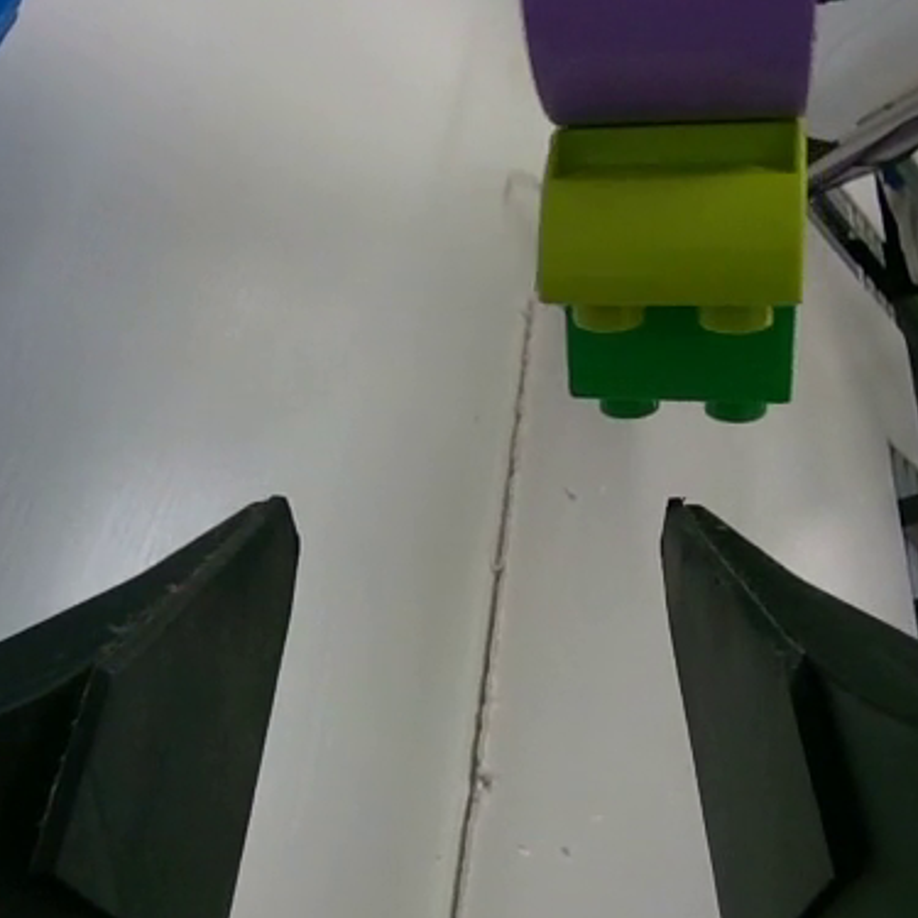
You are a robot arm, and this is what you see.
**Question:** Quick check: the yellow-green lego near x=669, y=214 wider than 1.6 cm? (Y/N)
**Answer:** Y

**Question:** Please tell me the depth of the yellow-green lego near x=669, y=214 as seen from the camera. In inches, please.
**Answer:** 4.5 in, roughly.

